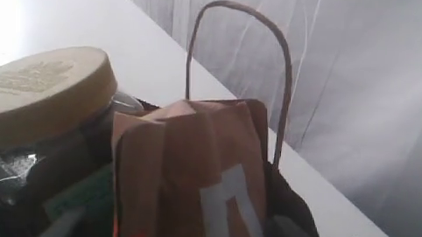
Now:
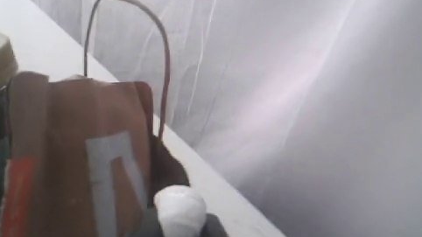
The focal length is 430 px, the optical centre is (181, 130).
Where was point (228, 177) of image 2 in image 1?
[340, 186]
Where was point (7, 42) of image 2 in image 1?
[106, 59]
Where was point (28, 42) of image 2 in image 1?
[123, 42]
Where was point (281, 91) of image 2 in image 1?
[407, 91]
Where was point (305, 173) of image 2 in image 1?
out of view
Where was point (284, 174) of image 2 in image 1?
[408, 187]
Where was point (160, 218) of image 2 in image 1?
moved
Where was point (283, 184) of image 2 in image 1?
[405, 197]
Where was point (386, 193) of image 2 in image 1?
out of view
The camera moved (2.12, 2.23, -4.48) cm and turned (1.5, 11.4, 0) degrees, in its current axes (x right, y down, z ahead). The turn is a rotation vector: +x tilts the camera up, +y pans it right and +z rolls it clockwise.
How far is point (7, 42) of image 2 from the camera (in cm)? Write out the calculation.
Same point in image 1: (106, 59)
Lens distortion: small
Without the rotation = (106, 59) rotated by (-1.5, -11.4, 0) degrees = (14, 67)
Shift in y = 67 - 42 = 25 px
Pixels from centre = 67 - 130 = -63 px
Depth = (focal length × move down - pixels from centre × move ahead) / shift = (430 × 2.23 - (-63) × (-4.48)) / 25 = (958.9 - 282.24) / 25 = 676.66 / 25 = 27.1 cm
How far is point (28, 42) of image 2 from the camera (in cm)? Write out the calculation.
Same point in image 1: (123, 42)
Lens distortion: small
Without the rotation = (123, 42) rotated by (-1.5, -11.4, 0) degrees = (33, 50)
Shift in y = 50 - 42 = 8 px, too small to triangulate
Estimated depth ≈ 83.1 cm
